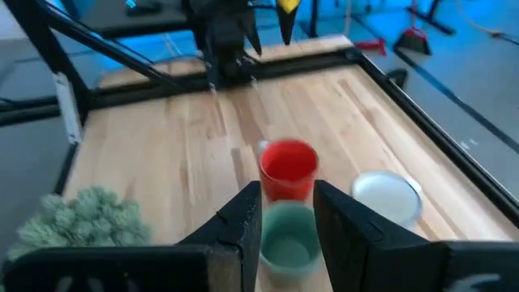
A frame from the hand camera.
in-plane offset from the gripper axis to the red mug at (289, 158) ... Right: 2.7 cm and down: 10.7 cm.
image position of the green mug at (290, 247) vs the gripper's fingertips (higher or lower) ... Lower.
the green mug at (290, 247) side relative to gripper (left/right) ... Right.
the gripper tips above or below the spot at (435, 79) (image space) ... Below.
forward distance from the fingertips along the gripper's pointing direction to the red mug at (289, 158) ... 28.4 cm.
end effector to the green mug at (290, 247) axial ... 22.0 cm.
